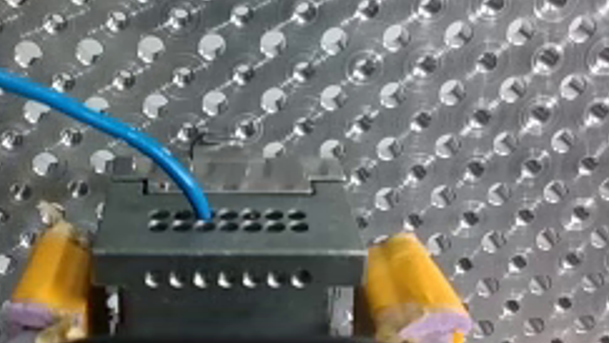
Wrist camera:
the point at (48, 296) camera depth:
111 millimeters
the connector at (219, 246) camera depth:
113 millimeters
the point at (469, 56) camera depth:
256 millimeters
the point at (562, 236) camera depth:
293 millimeters
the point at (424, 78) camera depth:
257 millimeters
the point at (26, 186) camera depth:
258 millimeters
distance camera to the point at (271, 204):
125 millimeters
